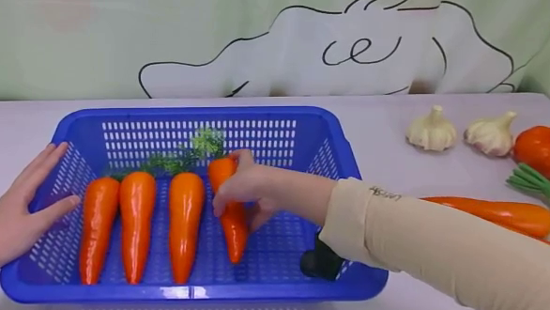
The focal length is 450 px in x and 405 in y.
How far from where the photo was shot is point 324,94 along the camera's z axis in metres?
0.76

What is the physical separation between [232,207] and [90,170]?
206 millimetres

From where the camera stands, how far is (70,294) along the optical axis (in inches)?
17.47

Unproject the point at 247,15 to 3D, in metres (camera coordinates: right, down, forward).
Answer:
(-0.038, -0.214, 0.607)

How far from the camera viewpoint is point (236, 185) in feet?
1.46

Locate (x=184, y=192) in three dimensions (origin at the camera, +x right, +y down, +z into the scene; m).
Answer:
(-0.110, 0.051, 0.543)

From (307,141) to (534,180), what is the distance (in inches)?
11.51

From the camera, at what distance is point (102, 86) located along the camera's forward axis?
0.71m

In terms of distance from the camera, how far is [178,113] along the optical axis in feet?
1.80

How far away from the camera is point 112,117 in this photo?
1.800ft

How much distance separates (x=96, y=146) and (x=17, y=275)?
0.22 m

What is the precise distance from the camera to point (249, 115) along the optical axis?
559mm

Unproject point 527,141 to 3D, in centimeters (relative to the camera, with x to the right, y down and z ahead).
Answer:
(33.9, -2.4, 66.5)

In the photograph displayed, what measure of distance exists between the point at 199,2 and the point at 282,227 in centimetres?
34.1

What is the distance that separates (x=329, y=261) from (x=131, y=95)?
46.3 centimetres

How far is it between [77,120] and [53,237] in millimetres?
162

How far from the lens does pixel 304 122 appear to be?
0.57m

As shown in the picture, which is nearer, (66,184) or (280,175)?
(280,175)

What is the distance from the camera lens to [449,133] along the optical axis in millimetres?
665
